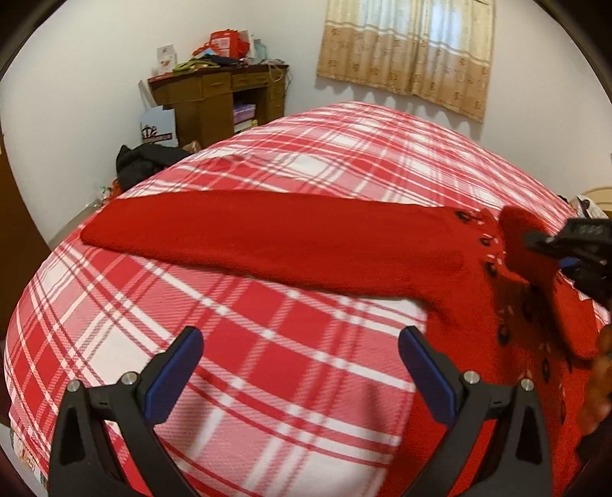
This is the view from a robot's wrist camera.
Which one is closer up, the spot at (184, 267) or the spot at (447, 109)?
It's the spot at (184, 267).
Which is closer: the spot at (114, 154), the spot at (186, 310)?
That's the spot at (186, 310).
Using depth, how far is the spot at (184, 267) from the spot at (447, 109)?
Roughly 214.9 centimeters.
